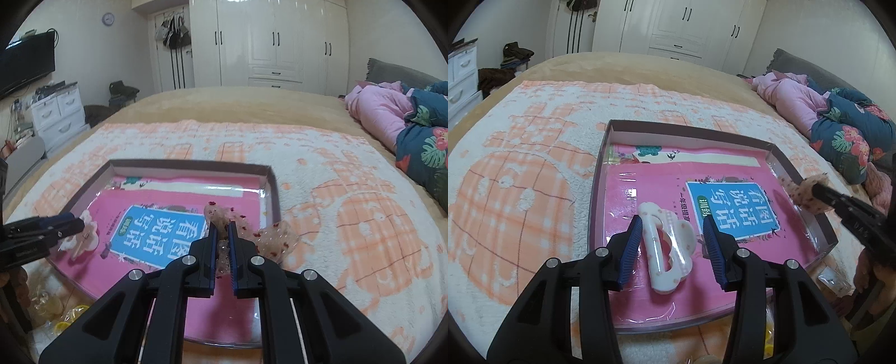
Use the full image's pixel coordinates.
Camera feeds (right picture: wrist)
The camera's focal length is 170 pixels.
Query: what's the gap in depth from the spot at pixel [746, 202] to the spot at pixel [607, 78]
1) 36.0 centimeters
2) 16.8 centimeters
3) 24.6 centimeters
Result: 3) 24.6 centimeters
Query: How far is the tray at pixel [599, 173] away from the spot at pixel [607, 78]?
1) 45.5 centimeters
2) 98.3 centimeters
Result: 1) 45.5 centimeters
Query: Which is the far one, the spot at pixel [657, 133] or the tray at pixel [599, 173]?
1) the spot at pixel [657, 133]
2) the tray at pixel [599, 173]
Result: 1) the spot at pixel [657, 133]
Query: For this image, determine the depth of the spot at pixel [818, 194].
1) 4.0 centimeters
2) 15.9 centimeters
3) 2.0 centimeters
4) 8.0 centimeters
Result: 2) 15.9 centimeters
Query: Which lies at a shorter distance from the camera: the spot at pixel [617, 129] or the spot at pixel [731, 60]?
1) the spot at pixel [731, 60]
2) the spot at pixel [617, 129]
Result: 2) the spot at pixel [617, 129]
Query: Estimate how far from the lens the spot at pixel [741, 169] is.
1) 26.4 centimeters
2) 45.9 centimeters
Result: 1) 26.4 centimeters
Query: Between the spot at pixel [657, 133] and the spot at pixel [617, 129], what's the distance?
1) 18.1 centimeters
2) 3.1 centimeters
3) 10.1 centimeters
4) 5.6 centimeters
Result: 4) 5.6 centimeters
